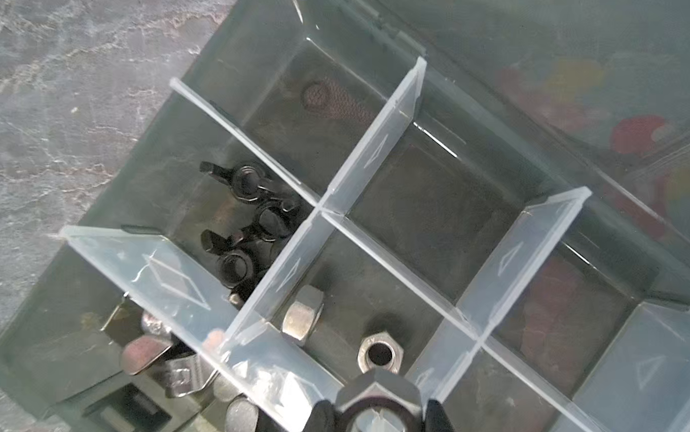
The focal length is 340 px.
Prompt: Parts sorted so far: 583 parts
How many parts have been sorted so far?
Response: So far, 583 parts have been sorted.

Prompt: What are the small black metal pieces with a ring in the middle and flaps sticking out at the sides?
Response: They look like wing nuts.

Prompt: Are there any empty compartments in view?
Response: Yes, at least one of the compartments is empty.

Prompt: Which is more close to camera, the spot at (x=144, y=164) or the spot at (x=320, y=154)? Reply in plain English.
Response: Between the spot at (x=144, y=164) and the spot at (x=320, y=154), the one more in the foreground is the spot at (x=144, y=164).

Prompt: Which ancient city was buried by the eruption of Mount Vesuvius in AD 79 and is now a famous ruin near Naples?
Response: Pompeii

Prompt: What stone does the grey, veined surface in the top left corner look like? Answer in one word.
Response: Marble

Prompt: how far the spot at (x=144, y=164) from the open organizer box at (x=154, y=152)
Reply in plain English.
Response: The vector from the spot at (x=144, y=164) to the open organizer box at (x=154, y=152) has a length of 0.6 cm.

